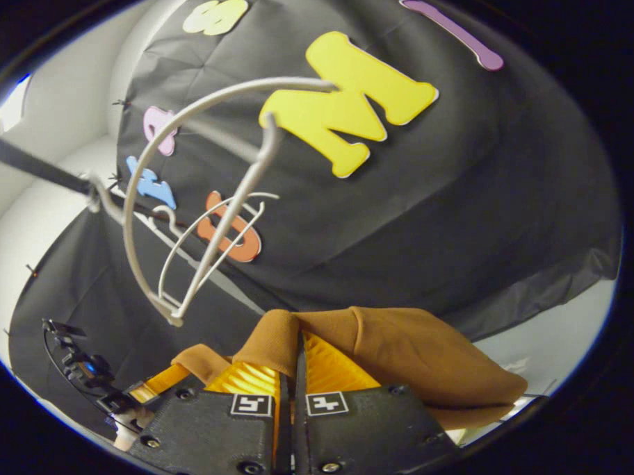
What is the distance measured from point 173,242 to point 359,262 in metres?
0.871

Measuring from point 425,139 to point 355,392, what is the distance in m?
0.504

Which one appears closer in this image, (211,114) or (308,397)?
(308,397)

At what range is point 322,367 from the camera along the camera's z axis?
91 millimetres

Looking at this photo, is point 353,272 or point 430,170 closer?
point 430,170

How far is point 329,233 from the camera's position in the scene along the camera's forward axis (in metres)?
0.646

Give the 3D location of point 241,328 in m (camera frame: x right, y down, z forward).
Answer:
(-0.350, 0.499, 0.941)

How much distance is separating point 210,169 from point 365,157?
18.84 inches

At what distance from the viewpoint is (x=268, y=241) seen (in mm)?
738

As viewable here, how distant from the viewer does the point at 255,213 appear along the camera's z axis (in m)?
0.676

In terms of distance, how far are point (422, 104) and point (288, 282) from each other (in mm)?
788

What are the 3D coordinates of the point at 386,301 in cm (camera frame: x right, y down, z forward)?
(25.7, 25.5, 74.7)

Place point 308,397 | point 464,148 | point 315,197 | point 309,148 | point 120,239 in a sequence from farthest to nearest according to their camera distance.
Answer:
point 120,239
point 315,197
point 309,148
point 464,148
point 308,397

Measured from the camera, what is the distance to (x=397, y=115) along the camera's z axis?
381 mm

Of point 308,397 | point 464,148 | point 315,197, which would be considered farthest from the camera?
point 315,197

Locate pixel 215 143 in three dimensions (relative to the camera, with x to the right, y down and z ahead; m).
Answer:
(-0.296, -0.326, 0.565)

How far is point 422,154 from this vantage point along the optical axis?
42.4 cm

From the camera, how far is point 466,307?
673 mm

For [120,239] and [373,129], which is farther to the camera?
[120,239]

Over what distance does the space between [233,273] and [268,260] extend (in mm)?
250

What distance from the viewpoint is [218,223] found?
0.777 m

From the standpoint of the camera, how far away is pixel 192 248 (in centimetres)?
94.0

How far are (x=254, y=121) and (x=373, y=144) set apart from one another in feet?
1.005
